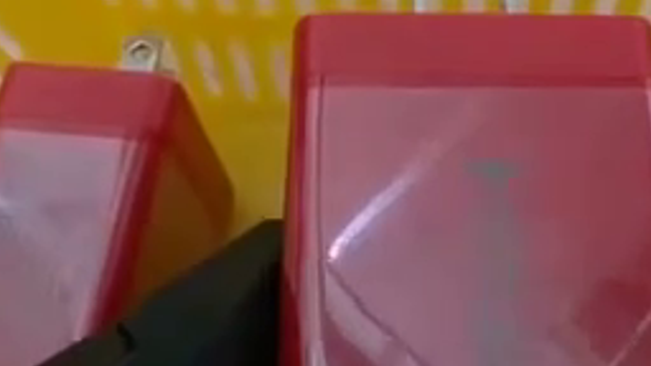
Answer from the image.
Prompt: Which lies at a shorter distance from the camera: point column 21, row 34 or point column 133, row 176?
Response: Point column 133, row 176.

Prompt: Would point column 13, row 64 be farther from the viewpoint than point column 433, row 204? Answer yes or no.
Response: Yes.

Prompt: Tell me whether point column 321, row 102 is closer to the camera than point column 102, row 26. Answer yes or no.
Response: Yes.

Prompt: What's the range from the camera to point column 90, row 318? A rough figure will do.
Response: Approx. 0.10 m.

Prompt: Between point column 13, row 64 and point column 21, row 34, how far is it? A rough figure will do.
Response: Approx. 0.02 m.

